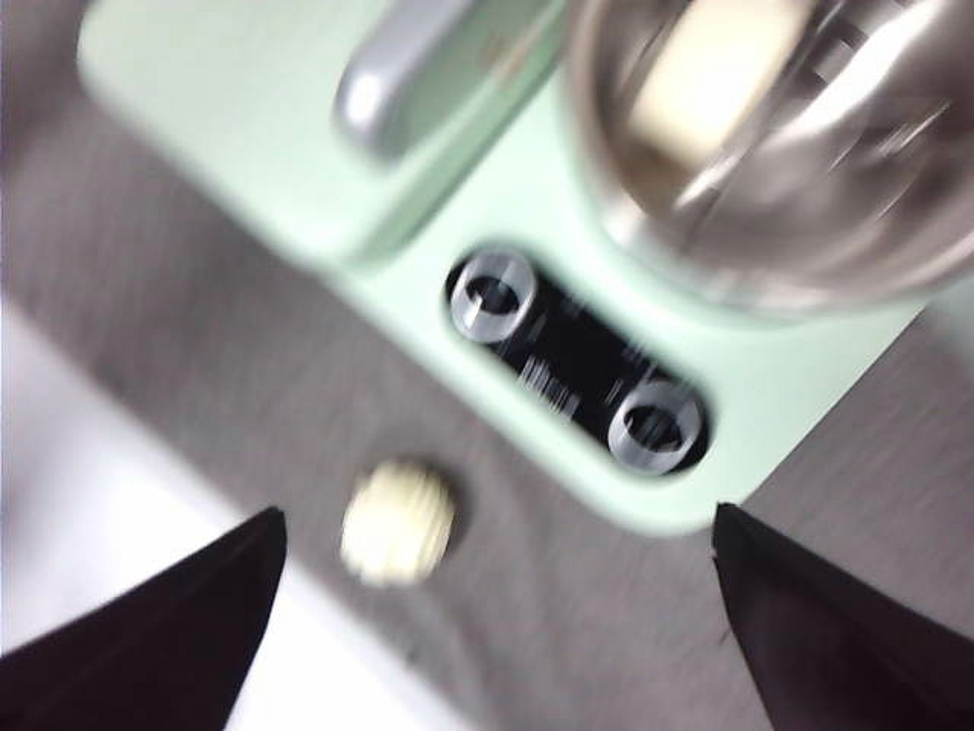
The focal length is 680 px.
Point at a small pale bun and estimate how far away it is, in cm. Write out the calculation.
Position in the image: (397, 523)
Edge pixels: (345, 516), (450, 534)
Apparent size = √((450 − 345)² + (534 − 516)²) = 107 px
True size ≈ 5.4 cm
Distance from the camera = focal length × true size / apparent size = 680 × 5.4 / 107 = 34.3 cm
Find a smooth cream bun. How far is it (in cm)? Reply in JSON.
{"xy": [716, 69], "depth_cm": 22.8}
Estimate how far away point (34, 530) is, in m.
0.39
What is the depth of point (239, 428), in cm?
37.5
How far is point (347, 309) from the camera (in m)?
0.37
